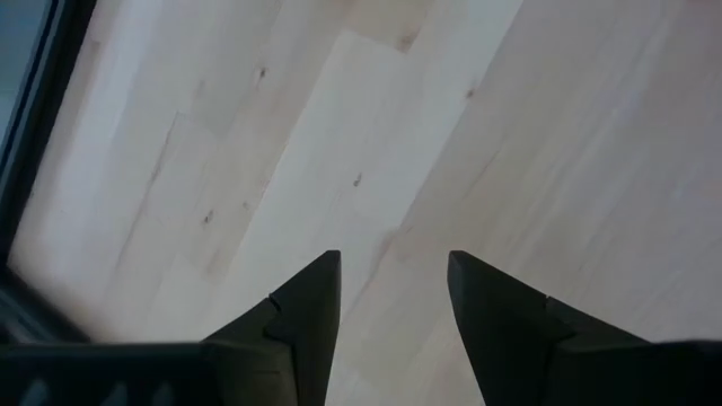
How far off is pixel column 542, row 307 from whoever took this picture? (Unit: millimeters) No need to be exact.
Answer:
69
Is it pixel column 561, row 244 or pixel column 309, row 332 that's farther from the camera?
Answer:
pixel column 561, row 244
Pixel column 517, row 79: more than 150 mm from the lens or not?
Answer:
Yes.
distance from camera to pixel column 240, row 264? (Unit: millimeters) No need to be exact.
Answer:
259
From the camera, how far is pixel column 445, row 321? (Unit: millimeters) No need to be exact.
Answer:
218
